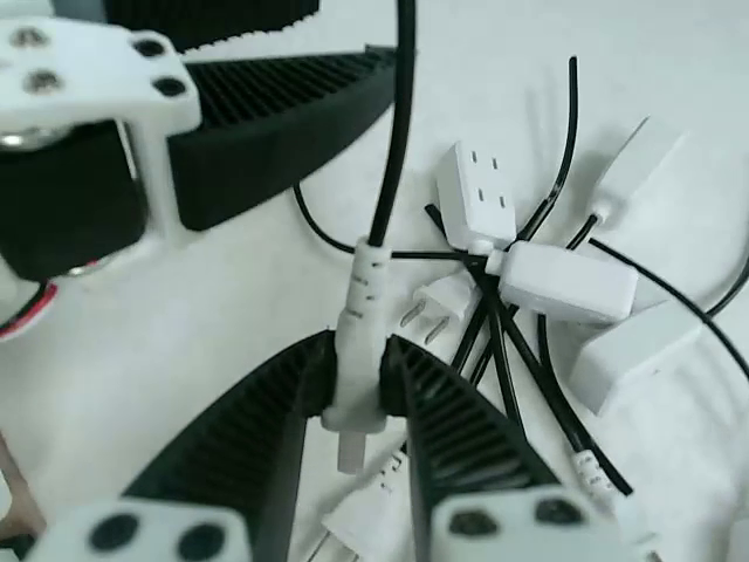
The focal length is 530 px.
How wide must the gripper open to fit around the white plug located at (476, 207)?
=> roughly 0.031 m
